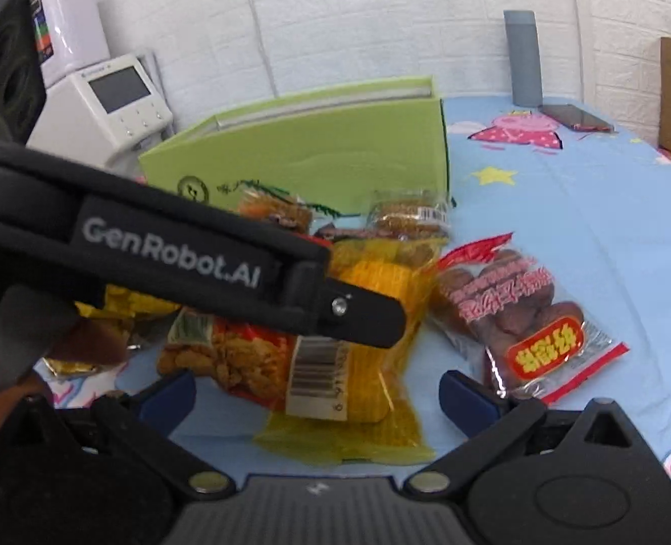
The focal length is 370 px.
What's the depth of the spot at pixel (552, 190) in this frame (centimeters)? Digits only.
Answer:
29.6
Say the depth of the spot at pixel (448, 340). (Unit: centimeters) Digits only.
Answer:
18.5
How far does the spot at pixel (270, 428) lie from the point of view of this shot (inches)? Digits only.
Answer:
6.0
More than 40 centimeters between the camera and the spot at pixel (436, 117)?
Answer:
No.
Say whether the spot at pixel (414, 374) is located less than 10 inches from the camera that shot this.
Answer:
Yes.
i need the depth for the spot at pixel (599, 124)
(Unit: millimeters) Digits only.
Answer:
424
